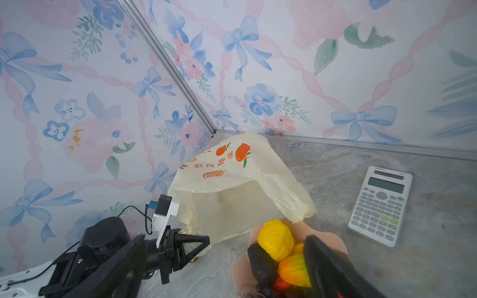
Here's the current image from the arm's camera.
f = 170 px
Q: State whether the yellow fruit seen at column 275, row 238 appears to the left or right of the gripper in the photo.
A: Right.
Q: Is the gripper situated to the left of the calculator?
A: Yes.
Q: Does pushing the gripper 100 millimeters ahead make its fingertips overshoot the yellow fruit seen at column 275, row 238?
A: No.
